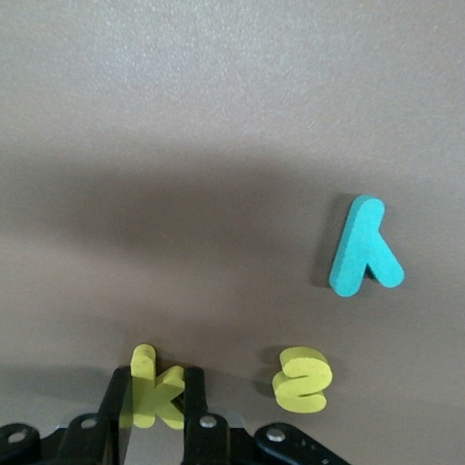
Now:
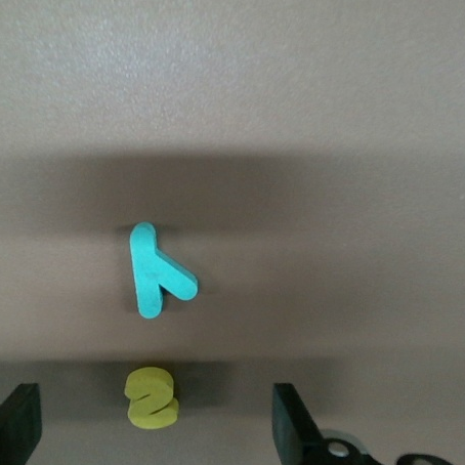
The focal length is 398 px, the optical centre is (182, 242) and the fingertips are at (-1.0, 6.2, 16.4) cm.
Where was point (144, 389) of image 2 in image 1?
[304, 369]
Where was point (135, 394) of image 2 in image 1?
[293, 372]
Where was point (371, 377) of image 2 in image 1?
out of view
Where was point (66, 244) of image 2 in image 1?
[277, 195]
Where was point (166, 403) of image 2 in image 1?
[320, 388]
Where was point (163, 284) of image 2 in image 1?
[371, 264]
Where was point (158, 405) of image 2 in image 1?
[311, 388]
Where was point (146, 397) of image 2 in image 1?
[303, 378]
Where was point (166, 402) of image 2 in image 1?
[321, 387]
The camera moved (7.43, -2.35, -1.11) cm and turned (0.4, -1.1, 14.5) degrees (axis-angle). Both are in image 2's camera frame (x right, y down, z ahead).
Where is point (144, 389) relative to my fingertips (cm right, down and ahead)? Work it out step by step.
Same point in image 1: (304, 369)
Lens distortion: small
With the camera's turn undone = (304, 369) rotated by (-0.4, 1.1, -14.5) degrees = (341, 337)
Parallax in x = 341 - 144 = 197 px
Pixels from centre = 341 - 182 = 159 px
Depth = (focal length · move right - pixels from centre · move ahead) / parallax = (398 · 7.43 - 159 · (-1.11)) / 197 = (2957.14 - (-176.49)) / 197 = 3133.63 / 197 = 15.9 cm
Right of the camera = (x - centre x) · depth / focal length = (144 - 182) · 15.9 / 398 = -1.5 cm
Down from the camera = (y - centre y) · depth / focal length = (389 - 242) · 15.9 / 398 = 5.9 cm
Offset = (right, down, depth) - fingertips = (-1.5, 5.9, 15.9) - (-1.0, 6.2, 16.4) = (-0.5, -0.3, -0.5) cm
Between the fingers? yes
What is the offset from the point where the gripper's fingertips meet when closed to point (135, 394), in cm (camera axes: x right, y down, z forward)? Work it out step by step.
Same point in image 1: (293, 372)
Lens distortion: small
With the camera's turn undone = (293, 372) rotated by (-0.4, 1.1, -14.5) degrees = (331, 343)
Parallax in x = 331 - 135 = 196 px
Pixels from centre = 331 - 182 = 149 px
Depth = (focal length · move right - pixels from centre · move ahead) / parallax = (398 · 7.43 - 149 · (-1.11)) / 196 = (2957.14 - (-165.39)) / 196 = 3122.53 / 196 = 15.9 cm
Right of the camera = (x - centre x) · depth / focal length = (135 - 182) · 15.9 / 398 = -1.9 cm
Down from the camera = (y - centre y) · depth / focal length = (394 - 242) · 15.9 / 398 = 6.1 cm
Offset = (right, down, depth) - fingertips = (-1.9, 6.1, 15.9) - (-1.0, 6.2, 16.4) = (-0.9, -0.1, -0.5) cm
Between the fingers? yes
